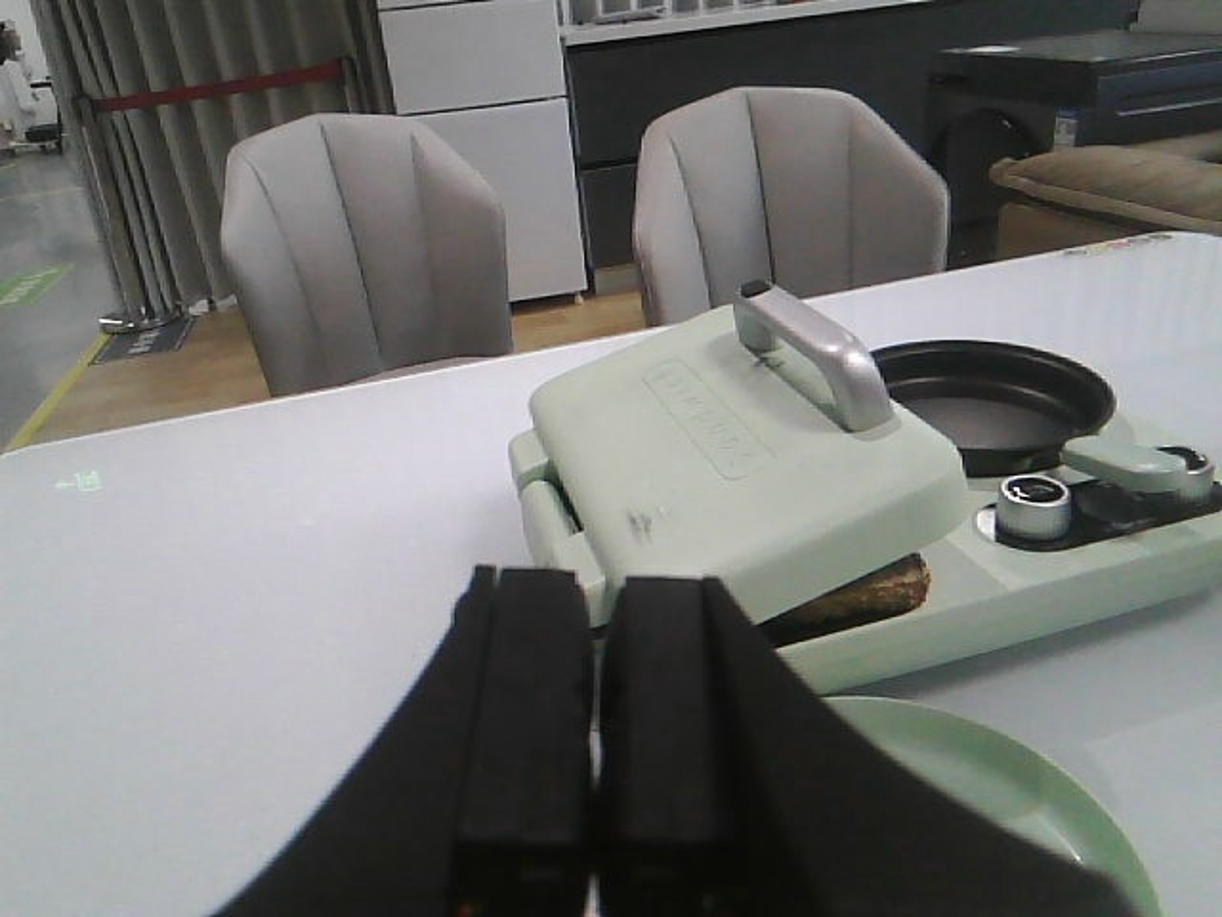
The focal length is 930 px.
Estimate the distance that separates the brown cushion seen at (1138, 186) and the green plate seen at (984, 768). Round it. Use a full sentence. The distance of the brown cushion seen at (1138, 186) from the green plate seen at (984, 768) is about 60in.
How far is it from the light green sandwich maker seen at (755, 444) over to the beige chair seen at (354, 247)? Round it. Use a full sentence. The 3D distance between the light green sandwich maker seen at (755, 444) and the beige chair seen at (354, 247) comes to 55in.
